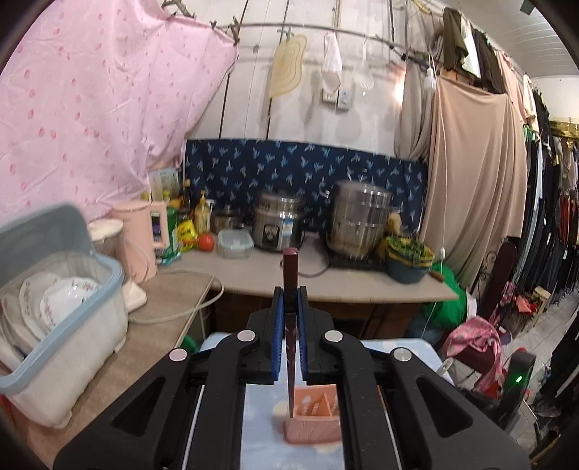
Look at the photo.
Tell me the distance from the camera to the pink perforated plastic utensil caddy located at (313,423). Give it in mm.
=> Approximately 237 mm.
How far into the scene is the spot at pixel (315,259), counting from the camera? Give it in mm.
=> 1015 mm from the camera.
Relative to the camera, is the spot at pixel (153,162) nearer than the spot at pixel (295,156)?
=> yes
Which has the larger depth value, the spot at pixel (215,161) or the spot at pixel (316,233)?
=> the spot at pixel (316,233)
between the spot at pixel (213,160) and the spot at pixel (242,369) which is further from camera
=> Probably the spot at pixel (213,160).
